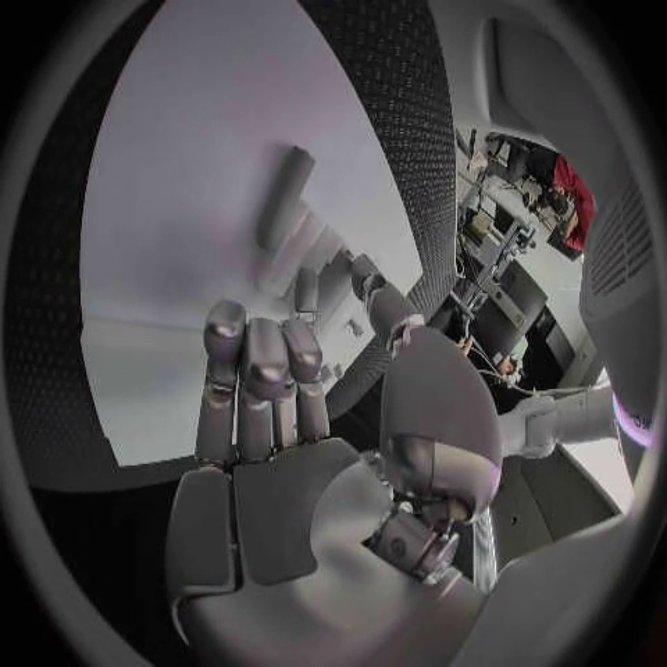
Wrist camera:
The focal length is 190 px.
### Find the depth of point (402, 213).
A. 9.5 cm
B. 17.7 cm
C. 5.1 cm
B

### farther from camera: point (166, 317) or point (417, 213)?
A. point (166, 317)
B. point (417, 213)
B

### What depth does the camera see point (178, 285) at?
A. 5.3 cm
B. 9.2 cm
B

### What's farther from the viewpoint: point (268, 250) or point (435, 182)?
A. point (435, 182)
B. point (268, 250)
A

### How far from the camera would you say point (289, 310) is?
A. 26.8 cm
B. 16.8 cm
B

